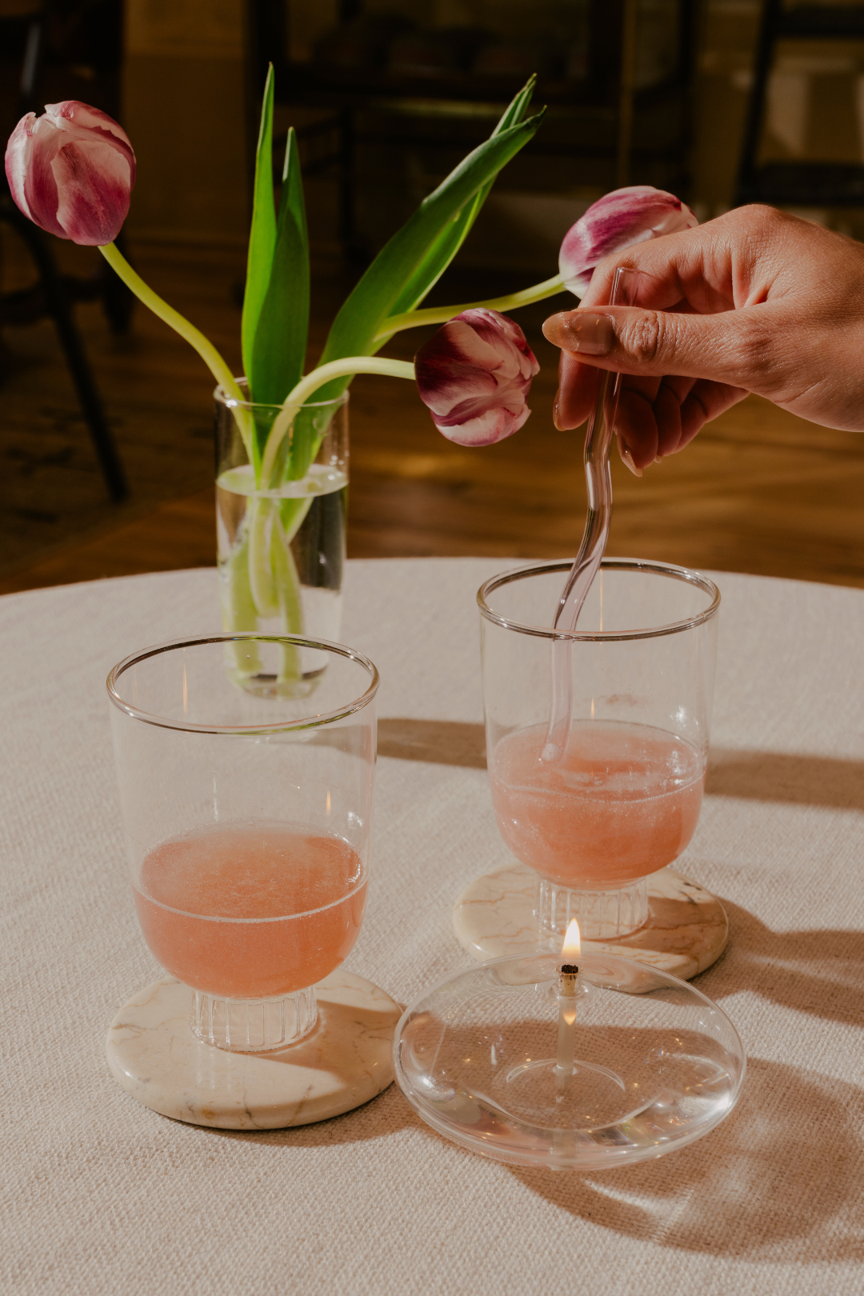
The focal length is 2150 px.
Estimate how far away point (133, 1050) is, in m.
0.731
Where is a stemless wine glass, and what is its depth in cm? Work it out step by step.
Location: (244, 825)
Endpoints: (236, 634), (263, 1050)
Apparent size = sqrt((263 - 236)**2 + (1050 - 634)**2) = 417 px
Physical size ~ 13.9 cm
Depth = focal length * physical size / apparent size = 2150 * 13.9 / 417 = 71.7 cm
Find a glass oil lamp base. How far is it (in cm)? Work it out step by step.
Location: (606, 1072)
Endpoints: (394, 1054), (744, 1070)
Apparent size = sqrt((744 - 394)**2 + (1070 - 1054)**2) = 350 px
Physical size ~ 11.5 cm
Depth = focal length * physical size / apparent size = 2150 * 11.5 / 350 = 70.6 cm
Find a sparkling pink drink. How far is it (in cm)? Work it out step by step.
Location: (251, 907)
Endpoints: (138, 913), (363, 902)
Apparent size = sqrt((363 - 138)**2 + (913 - 902)**2) = 225 px
Physical size ~ 7.5 cm
Depth = focal length * physical size / apparent size = 2150 * 7.5 / 225 = 71.7 cm
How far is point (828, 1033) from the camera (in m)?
0.754
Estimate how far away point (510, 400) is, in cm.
82.0
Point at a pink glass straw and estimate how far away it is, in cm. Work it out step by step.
Location: (591, 537)
Endpoints: (552, 758), (630, 273)
Apparent size = sqrt((630 - 552)**2 + (758 - 273)**2) = 491 px
Physical size ~ 18.5 cm
Depth = focal length * physical size / apparent size = 2150 * 18.5 / 491 = 81.0 cm
